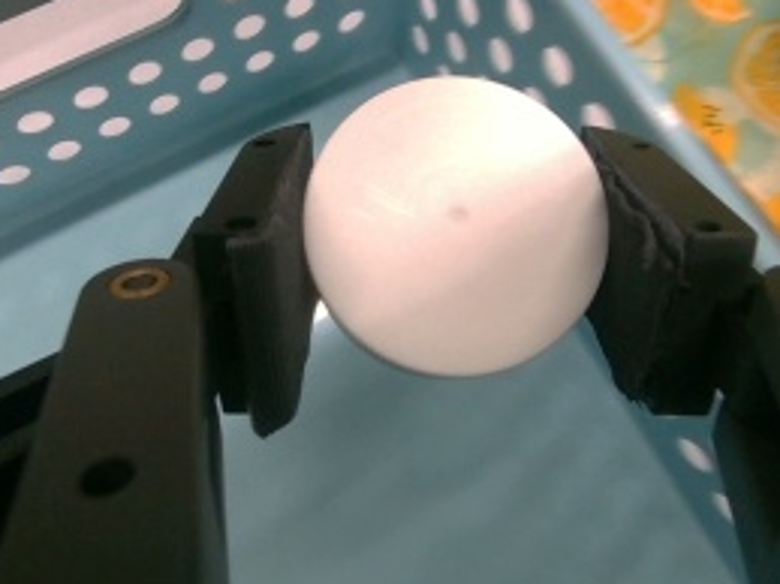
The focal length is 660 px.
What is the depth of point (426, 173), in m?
0.081
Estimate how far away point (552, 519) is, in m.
0.174
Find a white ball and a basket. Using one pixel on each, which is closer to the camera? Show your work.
White ball: at (456, 218), depth ~ 7.9 cm
Basket: at (495, 489), depth ~ 17.6 cm
Depths: 7.9 < 17.6
Answer: white ball
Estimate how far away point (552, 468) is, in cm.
17.8
